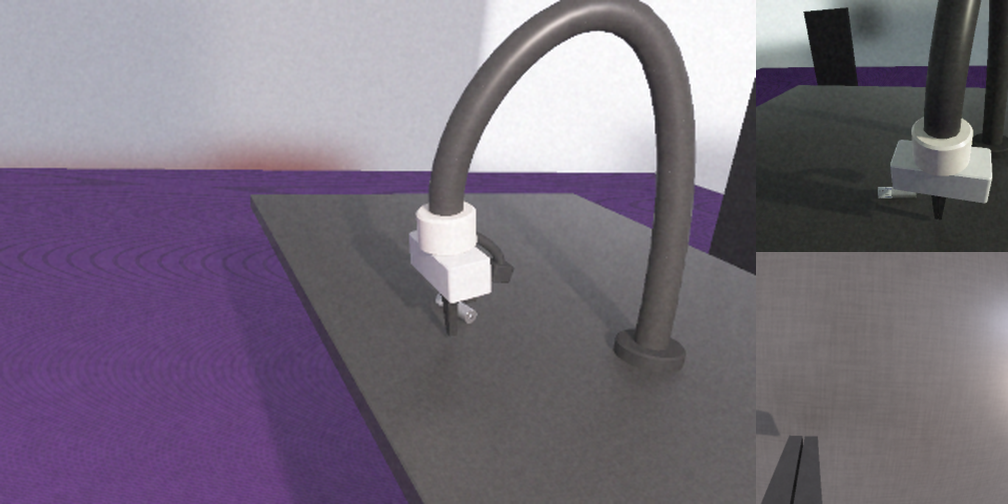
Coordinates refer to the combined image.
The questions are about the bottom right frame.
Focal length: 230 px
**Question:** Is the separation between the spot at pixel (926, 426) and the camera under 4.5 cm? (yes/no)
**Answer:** no

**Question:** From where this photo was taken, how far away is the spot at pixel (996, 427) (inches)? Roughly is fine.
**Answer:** About 4 in from the camera.

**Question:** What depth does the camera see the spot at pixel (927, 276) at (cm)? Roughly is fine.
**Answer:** 9 cm from the camera.

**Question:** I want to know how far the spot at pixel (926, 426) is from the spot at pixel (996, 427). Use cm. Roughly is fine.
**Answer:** Around 4 cm.

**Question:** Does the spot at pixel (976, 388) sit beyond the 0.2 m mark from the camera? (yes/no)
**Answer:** no

